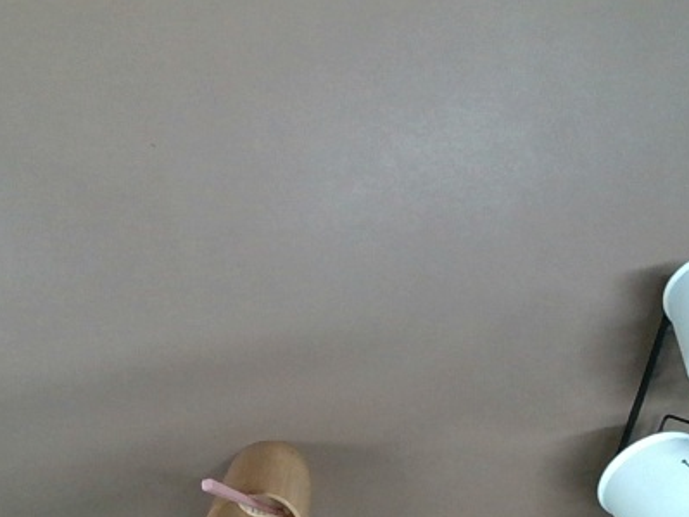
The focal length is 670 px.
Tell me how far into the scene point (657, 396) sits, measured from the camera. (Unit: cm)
62.1 centimetres
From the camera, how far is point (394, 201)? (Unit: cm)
61.6 centimetres
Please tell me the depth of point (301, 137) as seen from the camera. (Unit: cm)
61.3 centimetres
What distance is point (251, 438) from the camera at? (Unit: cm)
62.3 centimetres
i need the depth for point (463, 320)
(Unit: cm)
62.1 centimetres
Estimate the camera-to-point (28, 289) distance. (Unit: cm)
61.7 centimetres
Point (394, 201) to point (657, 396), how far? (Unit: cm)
30.6 centimetres
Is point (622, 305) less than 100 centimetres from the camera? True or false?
true
